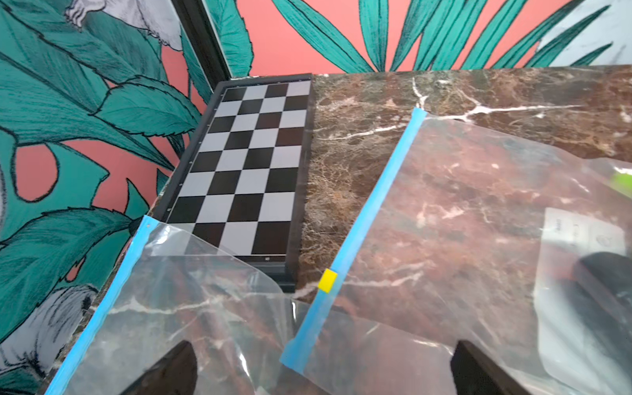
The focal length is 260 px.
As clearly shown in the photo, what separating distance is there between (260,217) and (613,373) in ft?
0.819

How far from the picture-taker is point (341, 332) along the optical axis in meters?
0.189

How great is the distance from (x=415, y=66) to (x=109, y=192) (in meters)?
0.447

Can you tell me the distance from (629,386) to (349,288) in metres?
0.173

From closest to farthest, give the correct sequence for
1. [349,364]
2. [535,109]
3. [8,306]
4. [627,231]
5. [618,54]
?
[349,364], [627,231], [8,306], [535,109], [618,54]

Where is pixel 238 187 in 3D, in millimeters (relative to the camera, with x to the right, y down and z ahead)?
(-70, -8, 242)

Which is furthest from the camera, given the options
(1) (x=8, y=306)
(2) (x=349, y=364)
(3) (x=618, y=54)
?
(3) (x=618, y=54)

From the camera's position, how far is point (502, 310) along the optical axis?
0.595ft

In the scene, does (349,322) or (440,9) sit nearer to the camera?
(349,322)

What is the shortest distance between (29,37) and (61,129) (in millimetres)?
73

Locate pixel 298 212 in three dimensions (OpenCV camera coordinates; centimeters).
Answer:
(-1.6, 1.3, 23.5)

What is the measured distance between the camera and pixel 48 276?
253 millimetres

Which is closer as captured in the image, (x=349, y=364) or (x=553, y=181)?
(x=349, y=364)

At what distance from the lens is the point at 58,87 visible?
259mm

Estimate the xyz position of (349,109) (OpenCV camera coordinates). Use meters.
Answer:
(0.044, -0.108, 0.347)

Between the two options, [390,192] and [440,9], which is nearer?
[390,192]

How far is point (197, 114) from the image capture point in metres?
0.450

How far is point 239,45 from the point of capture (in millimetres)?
446

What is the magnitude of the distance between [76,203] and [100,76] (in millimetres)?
131

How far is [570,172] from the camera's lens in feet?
0.785

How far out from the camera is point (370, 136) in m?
0.309

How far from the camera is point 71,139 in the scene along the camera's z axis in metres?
0.269

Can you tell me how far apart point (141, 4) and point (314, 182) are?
1.023 ft
